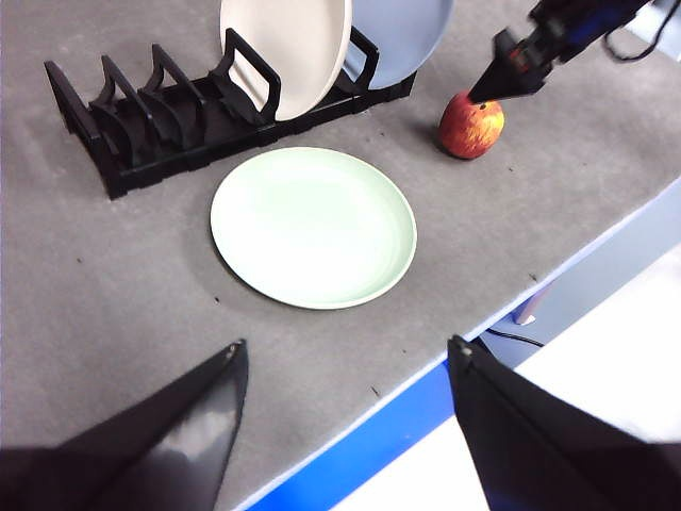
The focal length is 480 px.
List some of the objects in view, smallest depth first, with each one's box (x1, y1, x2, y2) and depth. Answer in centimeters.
- white plate: [211, 148, 417, 309], 48.8 cm
- black dish rack: [45, 28, 416, 199], 51.0 cm
- white plate: [220, 0, 352, 120], 52.1 cm
- red apple: [438, 90, 504, 159], 56.3 cm
- white plate: [344, 0, 453, 89], 59.5 cm

